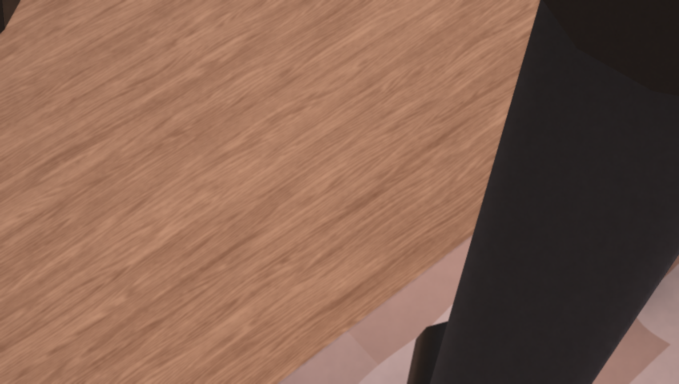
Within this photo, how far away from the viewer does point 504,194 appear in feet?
1.04

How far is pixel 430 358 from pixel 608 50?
36.8 cm

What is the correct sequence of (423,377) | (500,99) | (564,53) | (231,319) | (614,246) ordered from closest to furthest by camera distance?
(564,53) → (614,246) → (423,377) → (231,319) → (500,99)

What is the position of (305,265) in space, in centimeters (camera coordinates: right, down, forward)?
(-5.0, 10.8, 144.8)

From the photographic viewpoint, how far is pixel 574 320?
34.3cm

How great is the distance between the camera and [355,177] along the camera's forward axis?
1532 mm

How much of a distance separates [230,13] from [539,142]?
4.865ft

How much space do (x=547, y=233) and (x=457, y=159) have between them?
1254 millimetres

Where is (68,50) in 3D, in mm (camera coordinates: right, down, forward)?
(-461, -241, 1664)

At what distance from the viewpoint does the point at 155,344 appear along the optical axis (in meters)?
1.38

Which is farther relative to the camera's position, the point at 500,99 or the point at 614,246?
the point at 500,99

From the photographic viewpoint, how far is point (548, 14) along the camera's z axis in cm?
25.4

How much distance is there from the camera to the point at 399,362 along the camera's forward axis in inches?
26.66

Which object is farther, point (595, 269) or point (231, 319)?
point (231, 319)

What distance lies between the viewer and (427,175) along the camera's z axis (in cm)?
153.5

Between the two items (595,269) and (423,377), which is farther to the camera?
(423,377)

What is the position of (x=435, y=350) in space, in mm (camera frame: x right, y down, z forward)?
(54, 90, 552)

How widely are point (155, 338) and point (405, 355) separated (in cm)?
77.3

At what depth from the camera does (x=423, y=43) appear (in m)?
1.68

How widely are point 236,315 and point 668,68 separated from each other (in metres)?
1.23

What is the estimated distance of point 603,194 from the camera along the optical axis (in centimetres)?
27.6

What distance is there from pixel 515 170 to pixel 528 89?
32 mm

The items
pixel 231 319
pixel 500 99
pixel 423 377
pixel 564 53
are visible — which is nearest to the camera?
pixel 564 53
